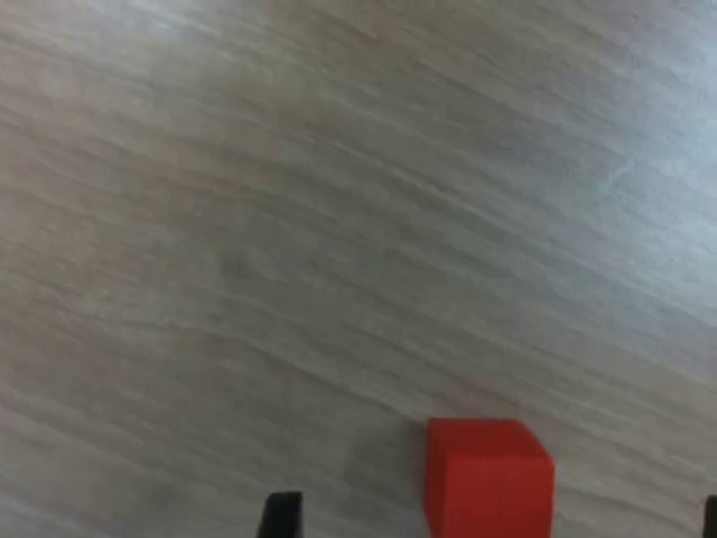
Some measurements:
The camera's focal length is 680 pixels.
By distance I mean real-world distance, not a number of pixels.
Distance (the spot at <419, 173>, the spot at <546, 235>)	0.04 m
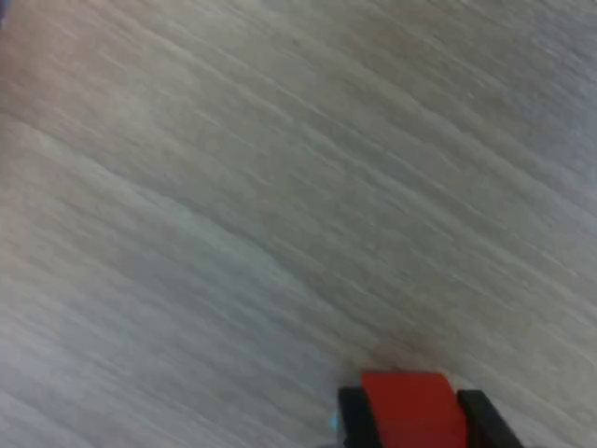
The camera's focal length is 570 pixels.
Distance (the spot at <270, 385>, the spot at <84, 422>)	0.06 m
